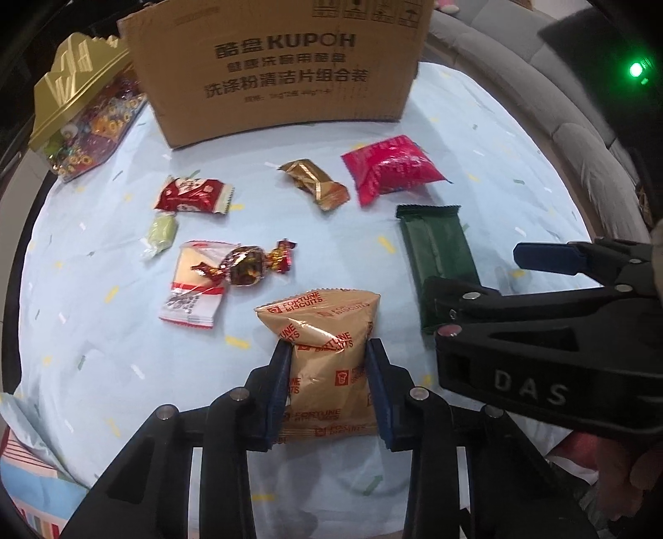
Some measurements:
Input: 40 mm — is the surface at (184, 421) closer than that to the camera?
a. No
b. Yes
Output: a
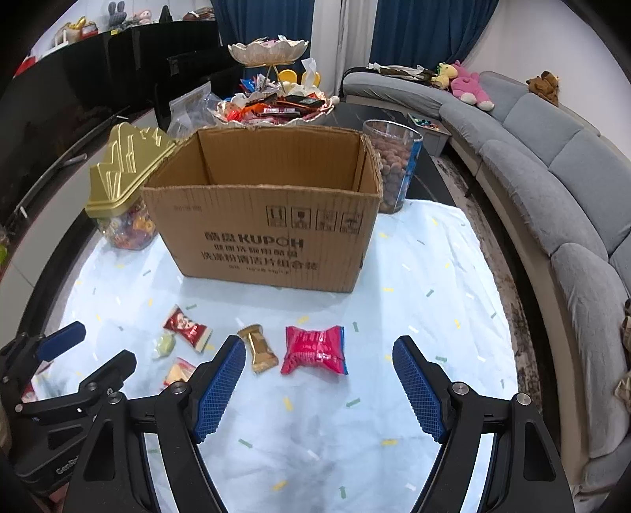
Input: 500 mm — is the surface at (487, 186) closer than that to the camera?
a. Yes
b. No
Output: b
